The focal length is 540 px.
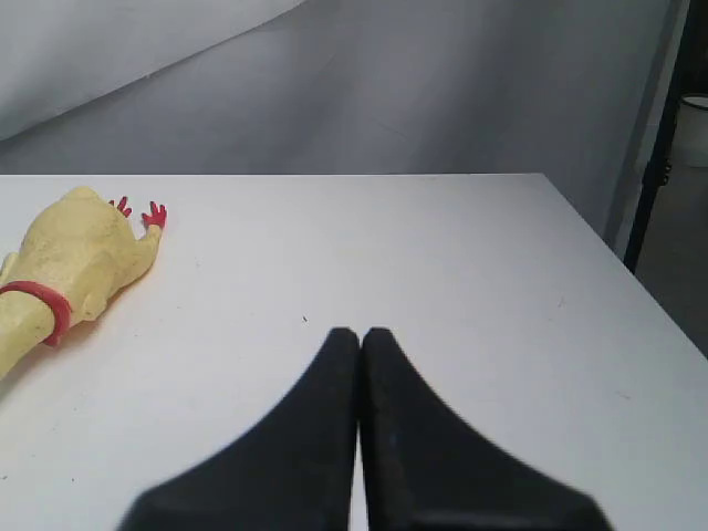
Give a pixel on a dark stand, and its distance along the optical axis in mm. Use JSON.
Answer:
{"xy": [658, 145], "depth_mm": 866}

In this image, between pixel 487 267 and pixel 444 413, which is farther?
pixel 487 267

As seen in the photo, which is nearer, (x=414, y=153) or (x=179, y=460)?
(x=179, y=460)

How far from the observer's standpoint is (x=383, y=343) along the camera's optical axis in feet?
0.351

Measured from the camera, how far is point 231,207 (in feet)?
1.949

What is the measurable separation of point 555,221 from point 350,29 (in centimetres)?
43.0

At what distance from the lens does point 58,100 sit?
0.819 meters

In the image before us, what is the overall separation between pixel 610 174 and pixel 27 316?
35.16 inches

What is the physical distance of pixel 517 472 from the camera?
0.063 metres

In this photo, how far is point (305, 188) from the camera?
638mm

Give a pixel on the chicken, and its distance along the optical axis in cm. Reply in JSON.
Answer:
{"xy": [77, 260], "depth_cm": 39.5}

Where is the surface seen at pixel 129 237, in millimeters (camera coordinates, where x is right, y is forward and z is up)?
(-184, 454, 5)

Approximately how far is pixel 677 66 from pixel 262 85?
2.022 feet

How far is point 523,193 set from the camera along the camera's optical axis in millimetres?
637

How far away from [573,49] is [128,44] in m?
0.656

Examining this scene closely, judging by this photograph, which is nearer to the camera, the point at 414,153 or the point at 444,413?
the point at 444,413

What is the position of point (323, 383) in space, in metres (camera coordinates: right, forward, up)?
(-0.005, 0.090, -0.023)

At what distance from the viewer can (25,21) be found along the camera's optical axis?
75.8 cm

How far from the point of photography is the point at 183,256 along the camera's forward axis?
20.05 inches
